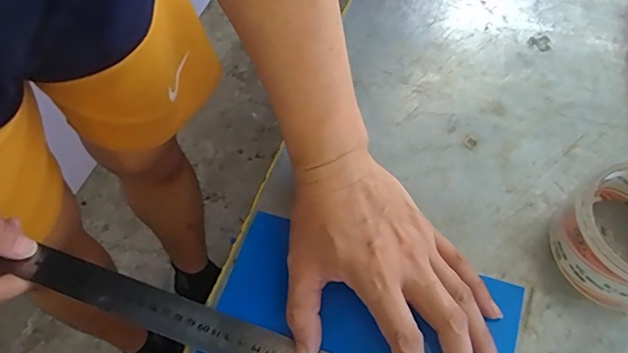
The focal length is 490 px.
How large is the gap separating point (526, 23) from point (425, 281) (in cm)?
28.2

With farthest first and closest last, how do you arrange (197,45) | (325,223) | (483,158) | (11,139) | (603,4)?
(197,45) > (11,139) > (603,4) > (483,158) > (325,223)

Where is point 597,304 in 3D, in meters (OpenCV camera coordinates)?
(0.194, 0.088, 0.325)

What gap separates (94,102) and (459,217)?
0.422 metres

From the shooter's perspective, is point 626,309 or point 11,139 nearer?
point 626,309

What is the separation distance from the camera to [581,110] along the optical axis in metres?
0.395

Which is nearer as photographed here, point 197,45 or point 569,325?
point 569,325

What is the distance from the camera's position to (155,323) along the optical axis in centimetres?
34.7

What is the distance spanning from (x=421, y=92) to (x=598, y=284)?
20.2 cm

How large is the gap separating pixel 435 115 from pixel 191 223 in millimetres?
583

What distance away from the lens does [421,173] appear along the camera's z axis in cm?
38.3

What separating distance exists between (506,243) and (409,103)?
0.142 meters

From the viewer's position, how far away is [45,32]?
0.447 metres

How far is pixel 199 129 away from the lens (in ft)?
4.332

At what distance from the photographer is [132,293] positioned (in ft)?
1.176

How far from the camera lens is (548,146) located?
38.5 cm

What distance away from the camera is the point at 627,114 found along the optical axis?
15.42 inches

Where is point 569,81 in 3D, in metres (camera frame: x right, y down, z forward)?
(0.221, -0.082, 0.410)

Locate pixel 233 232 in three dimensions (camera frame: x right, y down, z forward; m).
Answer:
(-0.189, 0.133, 1.182)

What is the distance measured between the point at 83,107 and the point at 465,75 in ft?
1.369

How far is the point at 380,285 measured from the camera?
0.299 m

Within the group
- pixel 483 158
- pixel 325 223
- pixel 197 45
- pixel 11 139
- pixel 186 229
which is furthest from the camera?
pixel 186 229

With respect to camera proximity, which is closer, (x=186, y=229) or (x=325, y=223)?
(x=325, y=223)
